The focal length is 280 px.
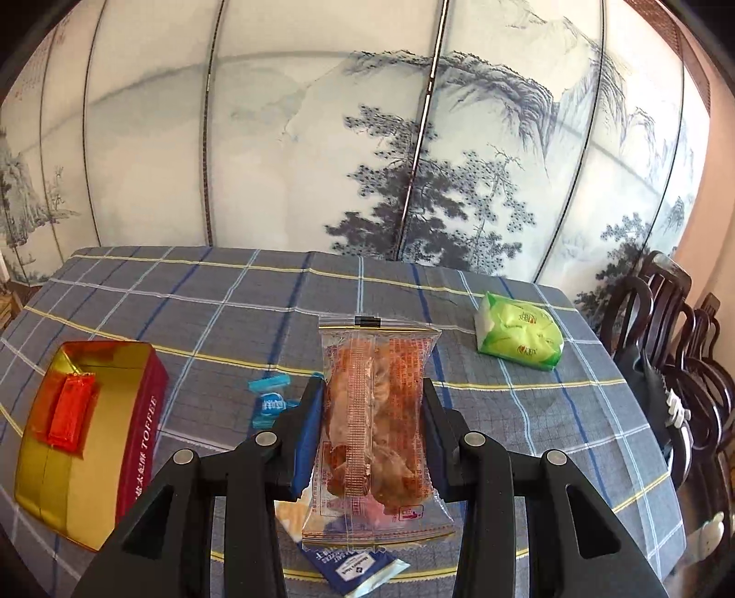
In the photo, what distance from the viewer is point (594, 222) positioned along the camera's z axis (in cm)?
67.3

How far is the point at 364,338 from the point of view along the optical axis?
0.124 metres

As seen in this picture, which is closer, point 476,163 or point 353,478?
point 353,478

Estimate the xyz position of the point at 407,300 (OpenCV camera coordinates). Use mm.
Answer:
(64, -19, 464)

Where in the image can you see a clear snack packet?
[375, 428]

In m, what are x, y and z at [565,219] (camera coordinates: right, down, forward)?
(0.598, -0.282, 0.677)

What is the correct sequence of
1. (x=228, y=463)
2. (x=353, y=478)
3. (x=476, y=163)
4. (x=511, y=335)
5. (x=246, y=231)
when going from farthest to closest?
(x=246, y=231) > (x=476, y=163) > (x=511, y=335) > (x=353, y=478) > (x=228, y=463)

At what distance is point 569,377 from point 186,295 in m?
0.635

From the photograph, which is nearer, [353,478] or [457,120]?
[353,478]

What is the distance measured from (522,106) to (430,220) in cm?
39.0

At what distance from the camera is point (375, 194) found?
0.606 metres

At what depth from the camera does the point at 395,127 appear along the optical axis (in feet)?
1.665

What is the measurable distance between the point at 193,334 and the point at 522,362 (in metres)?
0.469

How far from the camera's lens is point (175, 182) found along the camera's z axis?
0.547m

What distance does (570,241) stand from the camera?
723 mm

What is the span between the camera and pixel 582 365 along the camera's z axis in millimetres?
397

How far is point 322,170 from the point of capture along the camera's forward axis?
0.569 meters

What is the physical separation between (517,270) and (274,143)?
758 millimetres
